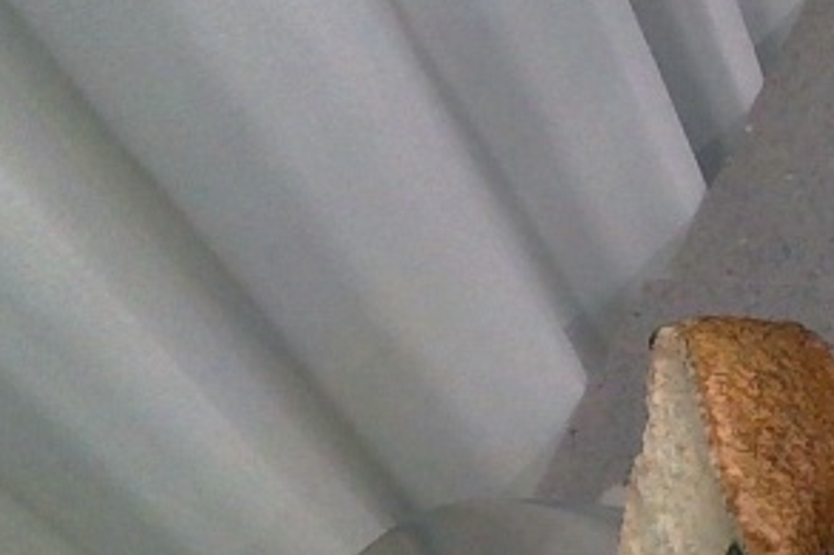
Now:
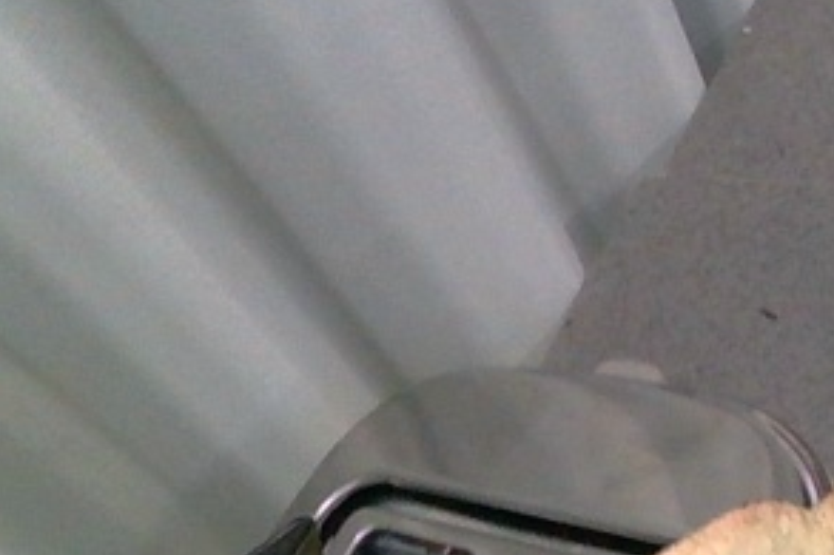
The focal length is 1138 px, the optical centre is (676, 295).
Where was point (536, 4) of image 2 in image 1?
[537, 108]
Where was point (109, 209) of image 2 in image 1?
[97, 329]
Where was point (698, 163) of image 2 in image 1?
[702, 264]
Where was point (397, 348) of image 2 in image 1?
[395, 462]
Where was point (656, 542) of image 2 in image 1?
out of view
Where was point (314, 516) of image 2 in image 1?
out of view
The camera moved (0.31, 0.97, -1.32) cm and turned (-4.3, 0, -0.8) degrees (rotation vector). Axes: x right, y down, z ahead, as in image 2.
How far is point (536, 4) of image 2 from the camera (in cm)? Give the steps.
Same point in image 1: (537, 108)
Lens distortion: small
Corrected for the turn = (537, 108) rotated by (4.3, 0, 0.8) degrees = (538, 17)
Shift in y = 17 - 4 = 13 px
Pixels from centre = 17 - 295 = -278 px
Depth = (focal length · move down - pixels from centre · move ahead) / shift = (1138 · 0.97 - (-278) · (-1.32)) / 13 = (1103.86 - 366.96) / 13 = 736.9 / 13 = 56.7 cm
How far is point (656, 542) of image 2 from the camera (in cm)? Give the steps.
Same point in image 1: out of view, so can't triangulate
Depth by eye ≈ 26.1 cm
